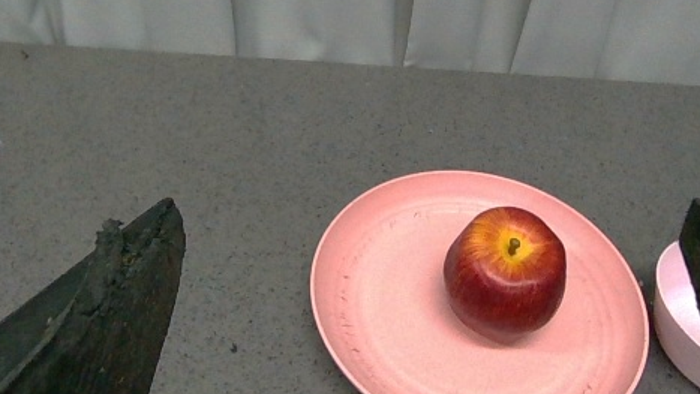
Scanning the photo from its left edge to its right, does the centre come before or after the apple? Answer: Before
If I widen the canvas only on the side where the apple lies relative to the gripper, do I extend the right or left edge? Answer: Right
